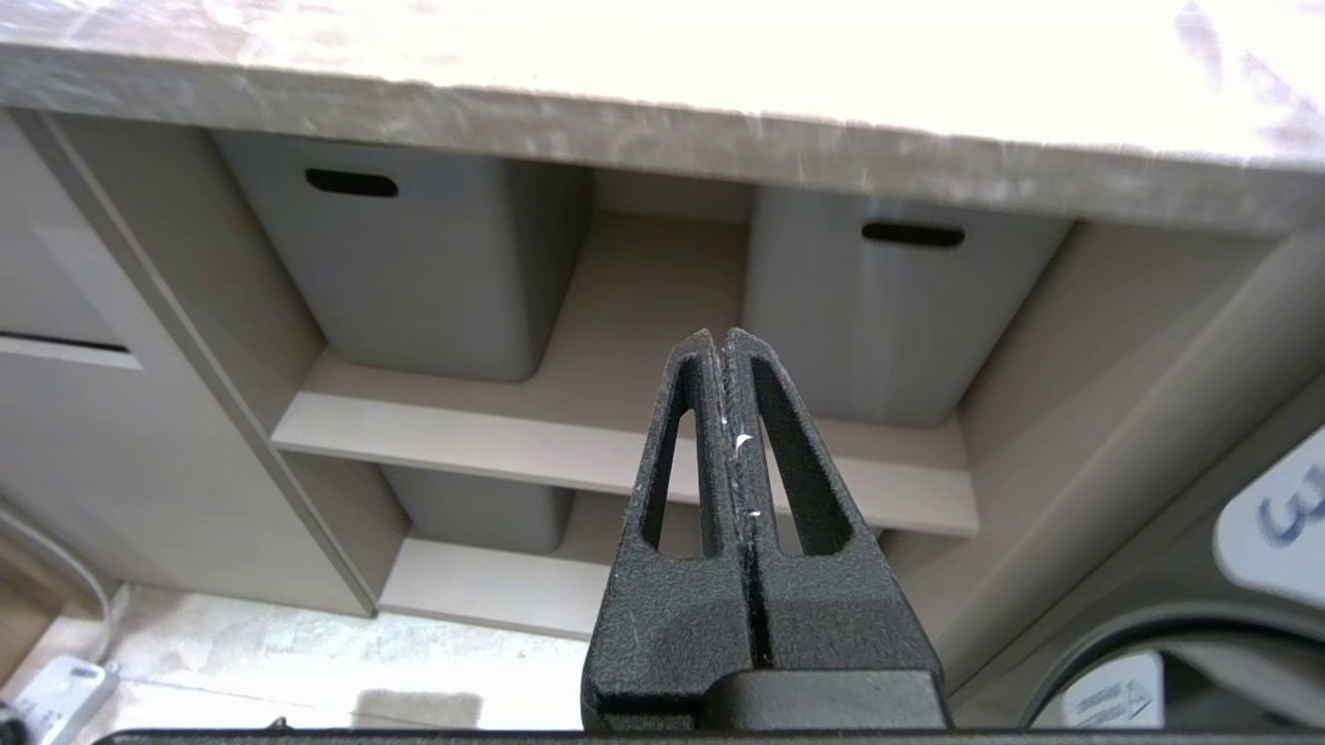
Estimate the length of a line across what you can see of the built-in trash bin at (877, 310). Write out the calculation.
Actual size ≈ 22.6 cm
Edges: (746, 295), (1006, 325)
Apparent size = √((1006 − 746)² + (325 − 295)²) = 262 px
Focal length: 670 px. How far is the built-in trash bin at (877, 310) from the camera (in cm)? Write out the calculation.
Distance from the camera = focal length × actual size ÷ apparent size = 670 × 22.6 ÷ 262 = 57.8 cm
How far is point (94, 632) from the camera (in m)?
0.964
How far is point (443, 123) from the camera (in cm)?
33.5
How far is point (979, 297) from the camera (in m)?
0.551
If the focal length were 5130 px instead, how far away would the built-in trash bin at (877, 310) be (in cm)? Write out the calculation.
Distance from the camera = focal length × actual size ÷ apparent size = 5130 × 22.6 ÷ 262 = 442.5 cm
